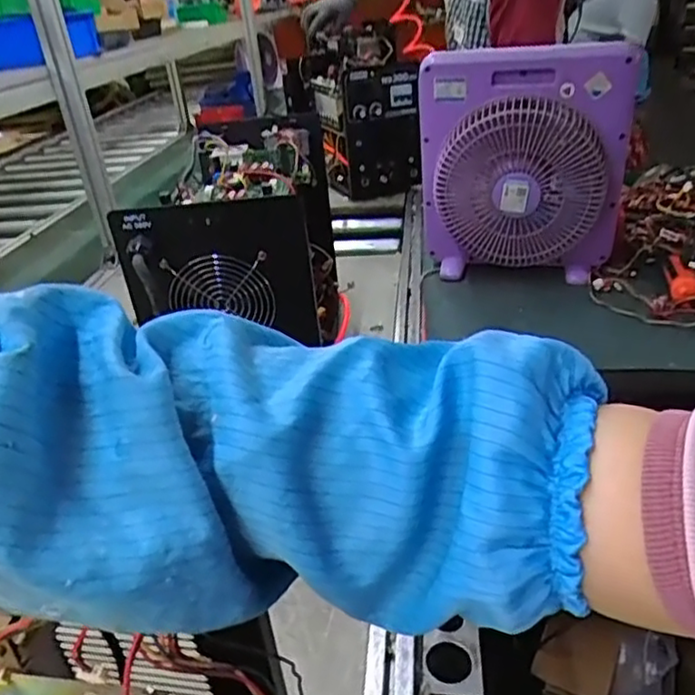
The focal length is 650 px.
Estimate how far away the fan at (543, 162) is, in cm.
99.7
